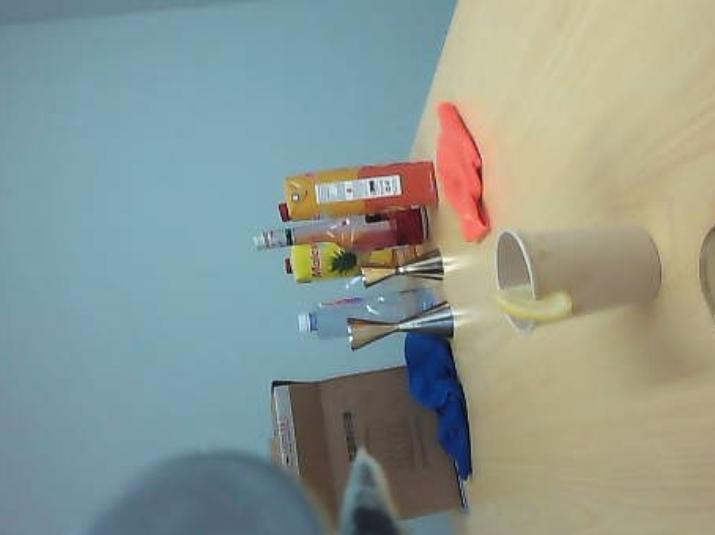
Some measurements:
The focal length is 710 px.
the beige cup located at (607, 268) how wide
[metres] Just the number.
0.057
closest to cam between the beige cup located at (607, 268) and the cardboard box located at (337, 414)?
beige cup
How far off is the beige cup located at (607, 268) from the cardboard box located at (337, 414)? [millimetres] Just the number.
893
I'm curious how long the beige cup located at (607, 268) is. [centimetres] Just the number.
11.1
